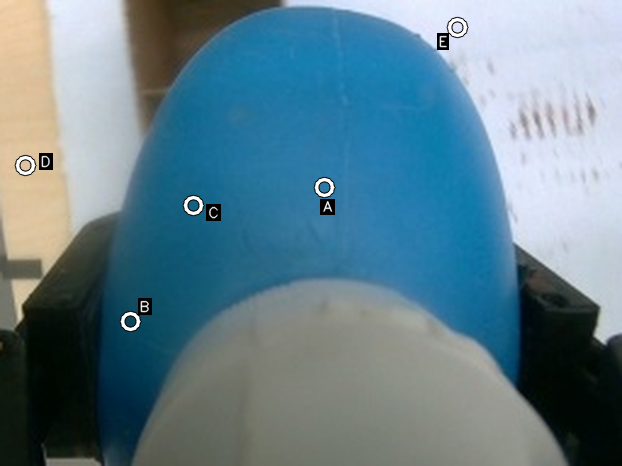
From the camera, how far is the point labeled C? 7.4 cm or so.
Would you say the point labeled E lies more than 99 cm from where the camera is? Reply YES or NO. NO
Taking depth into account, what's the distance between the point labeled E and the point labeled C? Somewhere around 46.8 cm.
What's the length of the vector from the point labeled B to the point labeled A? ~3.4 cm
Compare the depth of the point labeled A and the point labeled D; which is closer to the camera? Closer: the point labeled A
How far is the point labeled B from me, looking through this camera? Maybe 7.4 cm.
